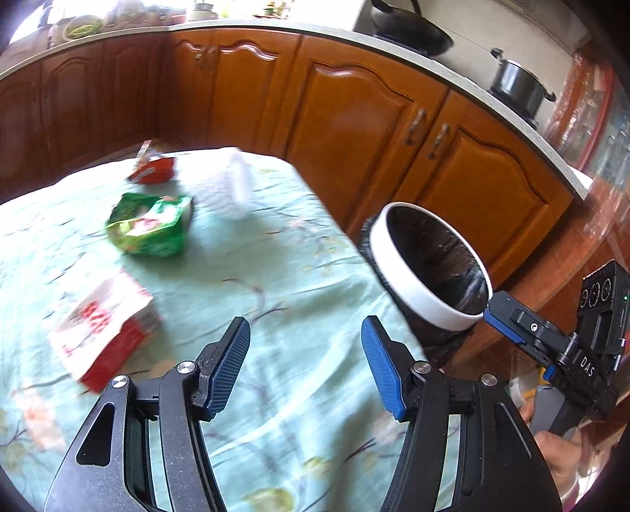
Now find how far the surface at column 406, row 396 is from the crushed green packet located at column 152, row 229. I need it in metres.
0.195 m.
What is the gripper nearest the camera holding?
Nothing; its jaws are open and empty
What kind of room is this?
A kitchen
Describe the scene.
A table with a pale blue-green patterned cloth holds a red and white box, a crumpled green wrapper, a small red wrapper and something white and crumpled. A bin with a white rim and a dark liner stands beside it, in front of wooden cabinets with a black pan and a metal pot on the counter. Dark gripper jaws are in the foreground, and a person's hand holds another gripper device at the right.
